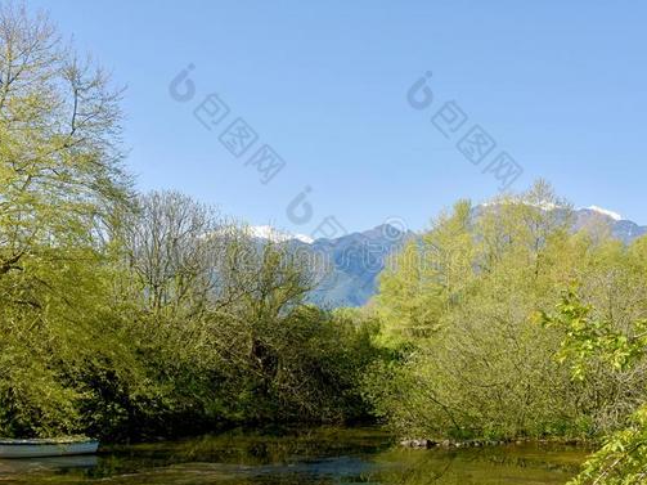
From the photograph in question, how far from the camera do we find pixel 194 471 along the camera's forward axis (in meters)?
22.4

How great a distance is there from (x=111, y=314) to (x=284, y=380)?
637 inches

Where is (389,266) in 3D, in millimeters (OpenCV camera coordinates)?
(4750, 1769, 50470)

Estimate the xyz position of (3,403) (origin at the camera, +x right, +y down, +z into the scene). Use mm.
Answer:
(-11368, 5710, 25151)

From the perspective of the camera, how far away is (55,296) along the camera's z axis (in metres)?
19.1

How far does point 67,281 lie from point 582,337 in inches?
640

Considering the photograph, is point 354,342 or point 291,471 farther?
point 354,342

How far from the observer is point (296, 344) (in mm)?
41555

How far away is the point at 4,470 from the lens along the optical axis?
2192 centimetres

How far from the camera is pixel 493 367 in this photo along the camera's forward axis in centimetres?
2807

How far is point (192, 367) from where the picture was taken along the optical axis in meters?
35.5

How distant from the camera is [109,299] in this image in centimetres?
3009

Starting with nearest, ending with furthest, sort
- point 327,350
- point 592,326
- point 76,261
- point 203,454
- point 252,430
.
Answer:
point 592,326 → point 76,261 → point 203,454 → point 252,430 → point 327,350

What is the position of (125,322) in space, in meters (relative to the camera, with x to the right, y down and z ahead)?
(-8.72, 3.51, 31.06)

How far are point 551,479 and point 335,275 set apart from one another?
32365 millimetres

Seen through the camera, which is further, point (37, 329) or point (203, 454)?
point (203, 454)

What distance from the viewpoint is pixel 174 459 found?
25.2 meters

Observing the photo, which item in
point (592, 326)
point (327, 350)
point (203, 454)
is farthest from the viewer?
point (327, 350)

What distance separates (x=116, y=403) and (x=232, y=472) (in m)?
9.47

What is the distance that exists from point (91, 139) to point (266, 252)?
2311 centimetres

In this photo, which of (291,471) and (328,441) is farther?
(328,441)

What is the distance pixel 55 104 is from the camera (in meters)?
19.5

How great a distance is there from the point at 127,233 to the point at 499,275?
20.5m
